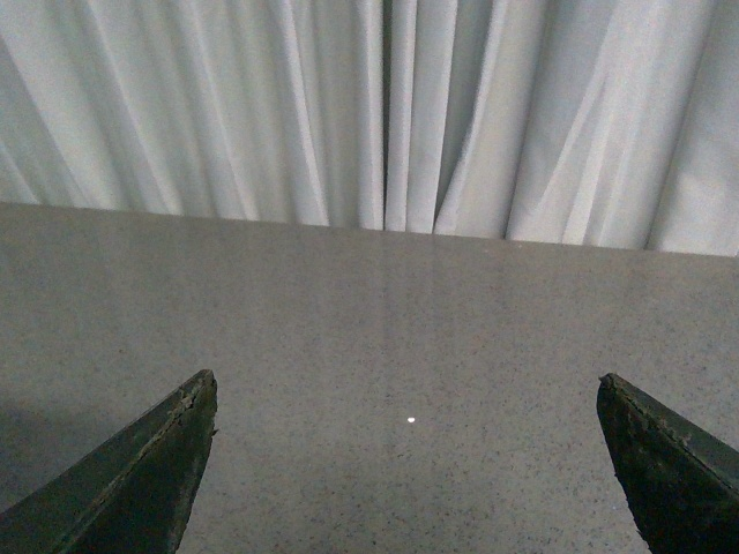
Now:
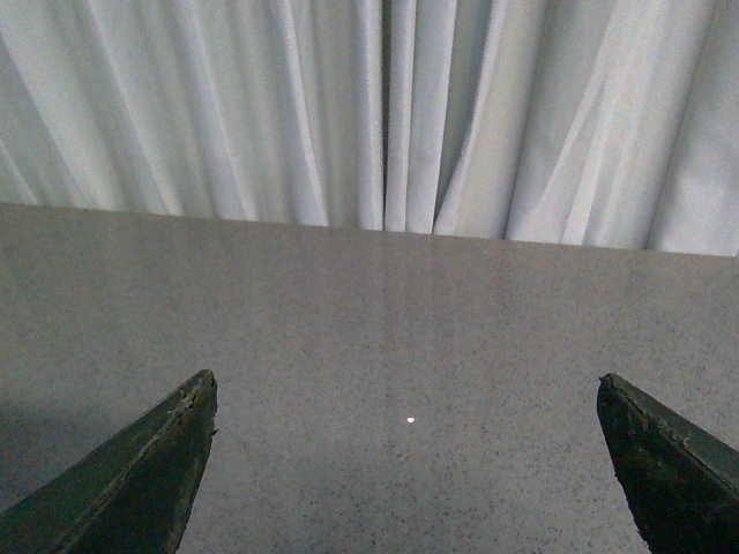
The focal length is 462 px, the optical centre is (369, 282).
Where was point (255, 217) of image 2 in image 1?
[256, 216]
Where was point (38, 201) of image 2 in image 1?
[38, 200]
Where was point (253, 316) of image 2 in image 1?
[253, 316]
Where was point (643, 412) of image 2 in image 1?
on the gripper
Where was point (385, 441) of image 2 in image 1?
[385, 441]
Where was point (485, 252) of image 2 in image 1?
[485, 251]
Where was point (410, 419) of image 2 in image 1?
[411, 419]
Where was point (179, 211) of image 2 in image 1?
[179, 210]
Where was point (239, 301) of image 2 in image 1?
[239, 301]
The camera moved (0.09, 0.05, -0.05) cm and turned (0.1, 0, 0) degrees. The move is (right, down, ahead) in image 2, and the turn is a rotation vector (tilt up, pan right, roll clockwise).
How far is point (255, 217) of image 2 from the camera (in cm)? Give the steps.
Same point in image 1: (256, 216)
Lens distortion: small
With the camera's turn undone = (256, 216) rotated by (-0.1, 0, 0) degrees = (256, 217)
Disparity in x = 256 - 255 = 1 px, too small to triangulate
Depth ≈ 76.0 cm
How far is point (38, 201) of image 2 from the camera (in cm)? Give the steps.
Same point in image 1: (38, 200)
Lens distortion: small
With the camera's turn undone = (38, 200) rotated by (-0.1, 0, 0) degrees = (38, 201)
Disparity in x = 38 - 38 = 0 px, too small to triangulate
Depth ≈ 82.6 cm
